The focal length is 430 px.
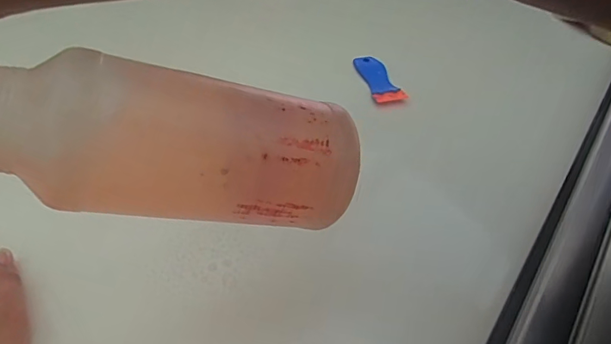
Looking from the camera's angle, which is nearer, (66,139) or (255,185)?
(66,139)

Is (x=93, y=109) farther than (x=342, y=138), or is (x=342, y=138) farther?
(x=342, y=138)

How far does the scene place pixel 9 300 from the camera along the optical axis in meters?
0.318

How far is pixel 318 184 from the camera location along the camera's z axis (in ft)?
0.813

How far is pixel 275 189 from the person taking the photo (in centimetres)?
23.9

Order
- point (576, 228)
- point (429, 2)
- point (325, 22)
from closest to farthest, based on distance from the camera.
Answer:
point (576, 228)
point (429, 2)
point (325, 22)

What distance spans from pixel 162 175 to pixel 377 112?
0.342 meters

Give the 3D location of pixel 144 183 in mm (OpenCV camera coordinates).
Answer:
(-81, 6, 217)

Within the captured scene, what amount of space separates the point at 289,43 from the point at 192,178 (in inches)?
14.37

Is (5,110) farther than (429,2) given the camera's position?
No

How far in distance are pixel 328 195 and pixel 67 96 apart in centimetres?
14.4

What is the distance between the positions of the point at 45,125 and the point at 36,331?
0.677 ft

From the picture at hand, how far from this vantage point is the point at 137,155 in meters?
0.208

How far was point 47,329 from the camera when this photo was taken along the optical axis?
329 millimetres

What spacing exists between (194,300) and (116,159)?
0.938 ft

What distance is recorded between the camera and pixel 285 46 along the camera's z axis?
1.793 feet

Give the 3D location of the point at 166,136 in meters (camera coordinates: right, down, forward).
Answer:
(-0.069, -0.018, 0.213)

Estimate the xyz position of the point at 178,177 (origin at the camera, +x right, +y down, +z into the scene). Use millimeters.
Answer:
(-65, 3, 218)

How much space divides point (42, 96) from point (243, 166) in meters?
0.098

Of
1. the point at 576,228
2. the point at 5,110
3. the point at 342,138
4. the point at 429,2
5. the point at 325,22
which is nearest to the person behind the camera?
the point at 5,110

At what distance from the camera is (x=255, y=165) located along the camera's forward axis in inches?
9.05

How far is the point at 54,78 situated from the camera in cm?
20.3

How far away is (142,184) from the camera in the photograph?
0.218 meters
